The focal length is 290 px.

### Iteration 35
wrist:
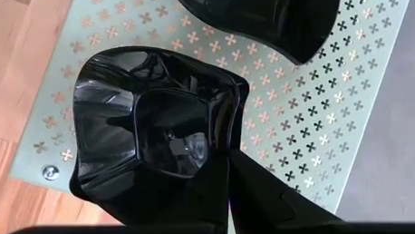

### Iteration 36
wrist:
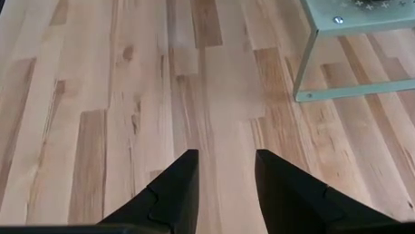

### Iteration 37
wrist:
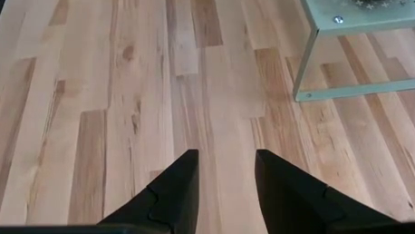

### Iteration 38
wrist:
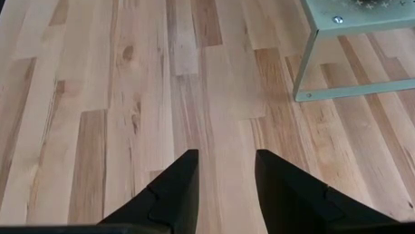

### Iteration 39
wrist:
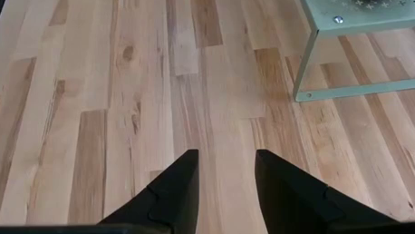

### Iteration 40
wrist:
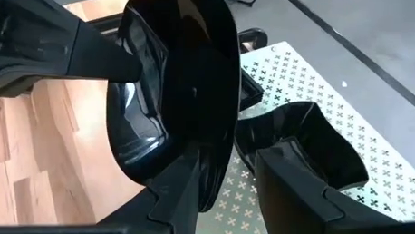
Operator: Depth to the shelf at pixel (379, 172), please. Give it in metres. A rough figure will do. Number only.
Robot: 0.27
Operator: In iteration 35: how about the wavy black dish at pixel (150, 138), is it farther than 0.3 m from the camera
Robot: no
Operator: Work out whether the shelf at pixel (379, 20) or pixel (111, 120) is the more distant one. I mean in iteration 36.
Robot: pixel (111, 120)
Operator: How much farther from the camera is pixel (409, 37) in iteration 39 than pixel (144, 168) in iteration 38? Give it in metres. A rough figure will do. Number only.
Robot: 0.08
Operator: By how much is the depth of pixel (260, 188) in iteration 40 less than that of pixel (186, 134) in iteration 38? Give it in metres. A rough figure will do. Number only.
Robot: 0.29
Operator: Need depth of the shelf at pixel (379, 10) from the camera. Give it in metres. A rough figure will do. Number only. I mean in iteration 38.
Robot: 0.29
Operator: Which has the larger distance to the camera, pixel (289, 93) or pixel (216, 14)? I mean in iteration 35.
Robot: pixel (289, 93)
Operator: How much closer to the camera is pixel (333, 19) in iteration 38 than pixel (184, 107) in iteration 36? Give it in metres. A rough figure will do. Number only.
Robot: 0.12
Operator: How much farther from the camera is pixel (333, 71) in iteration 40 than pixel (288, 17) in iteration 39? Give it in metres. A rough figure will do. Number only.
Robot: 1.36
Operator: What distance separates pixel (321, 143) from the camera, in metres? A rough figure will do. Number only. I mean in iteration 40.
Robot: 0.26
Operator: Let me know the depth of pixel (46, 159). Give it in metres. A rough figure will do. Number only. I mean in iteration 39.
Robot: 0.38
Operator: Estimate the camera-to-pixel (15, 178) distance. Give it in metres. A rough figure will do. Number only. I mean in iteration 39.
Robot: 0.37
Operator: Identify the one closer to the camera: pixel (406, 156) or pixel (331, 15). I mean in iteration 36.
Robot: pixel (331, 15)
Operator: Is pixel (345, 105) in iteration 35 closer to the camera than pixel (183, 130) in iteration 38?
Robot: yes
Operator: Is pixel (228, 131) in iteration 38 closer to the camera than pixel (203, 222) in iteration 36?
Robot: no
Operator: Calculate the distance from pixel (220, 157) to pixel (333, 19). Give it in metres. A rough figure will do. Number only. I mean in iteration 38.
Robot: 0.20
